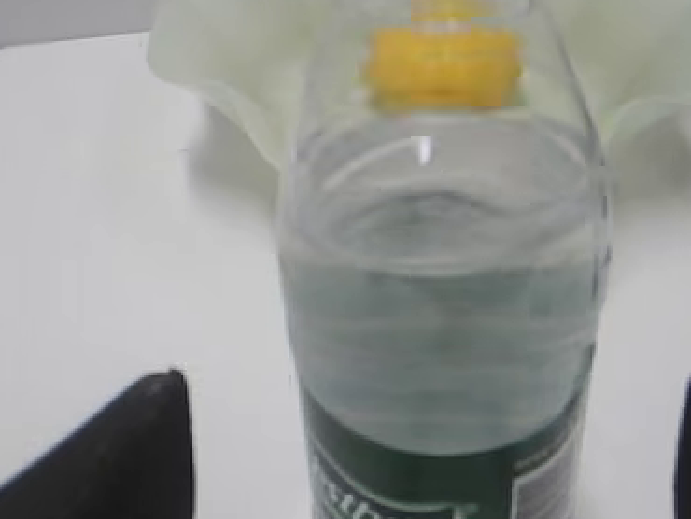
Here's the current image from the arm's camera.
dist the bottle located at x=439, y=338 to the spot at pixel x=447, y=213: 2 cm
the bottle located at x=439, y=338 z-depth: 14 cm
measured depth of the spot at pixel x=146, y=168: 35 cm
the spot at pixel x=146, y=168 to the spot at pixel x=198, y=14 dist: 6 cm
